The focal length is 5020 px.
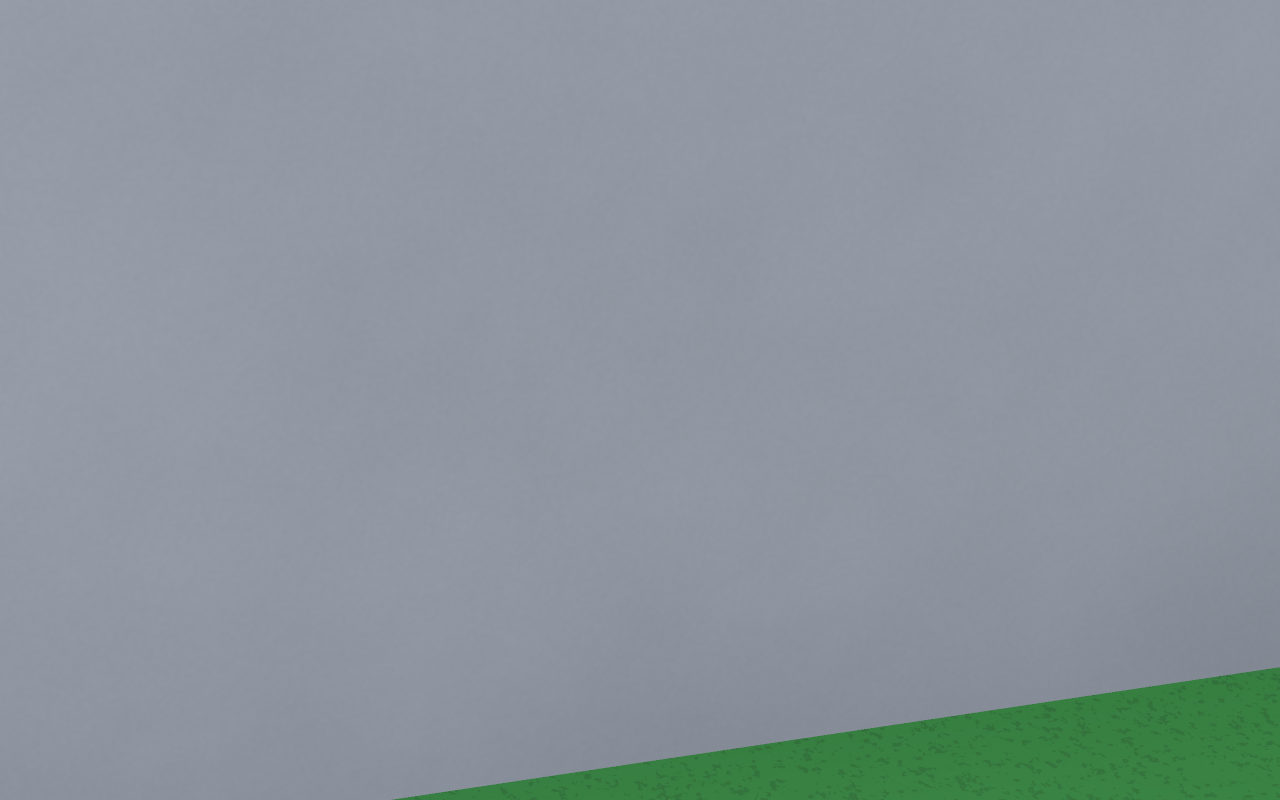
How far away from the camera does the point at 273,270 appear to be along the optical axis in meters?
0.556

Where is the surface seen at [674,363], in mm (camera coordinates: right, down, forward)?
(4, -4, 589)

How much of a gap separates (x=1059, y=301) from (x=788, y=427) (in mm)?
38

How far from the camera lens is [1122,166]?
604 millimetres

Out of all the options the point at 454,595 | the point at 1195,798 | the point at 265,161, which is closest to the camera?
the point at 265,161

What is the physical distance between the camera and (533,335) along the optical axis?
57.7cm

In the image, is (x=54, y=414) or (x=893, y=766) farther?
(x=893, y=766)

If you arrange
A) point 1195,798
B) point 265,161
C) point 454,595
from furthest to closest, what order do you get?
point 1195,798
point 454,595
point 265,161

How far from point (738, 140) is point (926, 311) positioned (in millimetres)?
40

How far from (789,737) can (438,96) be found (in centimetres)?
11.4

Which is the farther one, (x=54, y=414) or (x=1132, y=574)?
(x=1132, y=574)

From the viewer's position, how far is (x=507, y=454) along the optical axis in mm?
585

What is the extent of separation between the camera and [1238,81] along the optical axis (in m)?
0.605

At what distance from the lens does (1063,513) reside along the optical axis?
630mm

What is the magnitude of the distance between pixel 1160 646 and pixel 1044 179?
0.080 m

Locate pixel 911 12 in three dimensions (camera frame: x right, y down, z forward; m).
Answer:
(0.031, -0.045, 0.577)

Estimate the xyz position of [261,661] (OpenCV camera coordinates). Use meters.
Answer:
(-0.044, 0.030, 0.585)

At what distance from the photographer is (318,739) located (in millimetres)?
595

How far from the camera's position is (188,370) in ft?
1.831

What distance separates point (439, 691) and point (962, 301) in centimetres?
7.8

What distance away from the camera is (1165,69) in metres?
0.599

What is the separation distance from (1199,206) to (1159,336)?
18 millimetres

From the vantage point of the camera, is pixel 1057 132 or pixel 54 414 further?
pixel 1057 132
